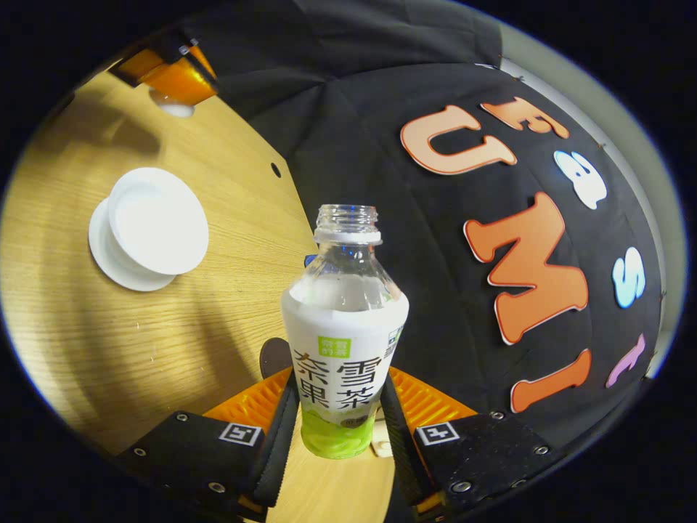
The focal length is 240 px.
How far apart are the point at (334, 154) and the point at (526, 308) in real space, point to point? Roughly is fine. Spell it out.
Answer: six hundred ninety-six millimetres
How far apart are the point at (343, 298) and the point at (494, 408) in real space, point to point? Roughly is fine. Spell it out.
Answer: six hundred forty-two millimetres
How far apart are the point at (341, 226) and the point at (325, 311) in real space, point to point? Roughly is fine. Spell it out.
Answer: thirty-nine millimetres
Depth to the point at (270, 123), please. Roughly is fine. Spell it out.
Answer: five hundred eighty-two millimetres
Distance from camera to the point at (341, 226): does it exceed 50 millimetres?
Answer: yes
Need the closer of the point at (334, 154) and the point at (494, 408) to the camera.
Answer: the point at (494, 408)
